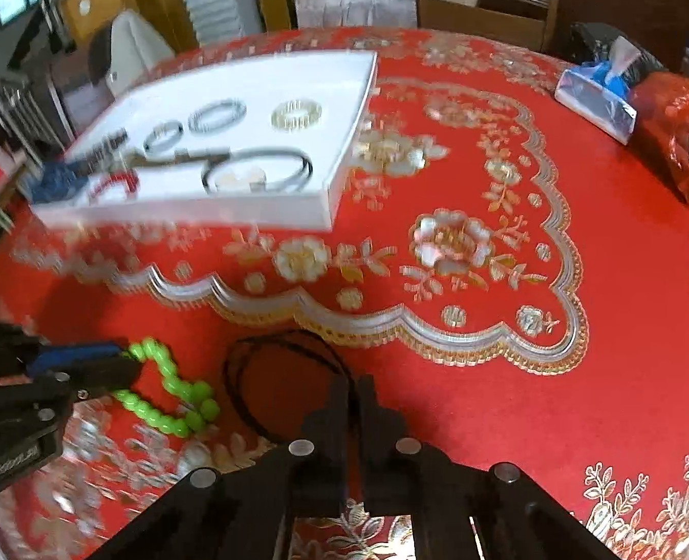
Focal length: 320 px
### Can you measure point (234, 193) to point (139, 79)?
a) 117.8 cm b) 57.1 cm c) 243.1 cm
b

### Need depth of point (405, 47) from the camera.
a) 57.2 cm b) 163.4 cm c) 96.7 cm d) 33.9 cm
d

### How far does the camera sit from point (240, 366)?
a) 2.3 cm b) 7.8 cm c) 4.2 cm d) 14.2 cm
d

### in the picture how much farther away point (139, 79) is than point (251, 66)
a) 10.2 cm b) 25.9 cm c) 41.1 cm d) 16.3 cm
d

### depth from camera for point (234, 193)
a) 10.2 cm b) 16.3 cm
b

### Estimate the real-world distance between point (240, 366) and point (172, 517).
a) 9.6 cm b) 63.2 cm c) 33.7 cm d) 18.0 cm
a

### what depth is point (461, 315) at
a) 14.7 cm b) 3.3 cm c) 6.9 cm d) 31.1 cm
a

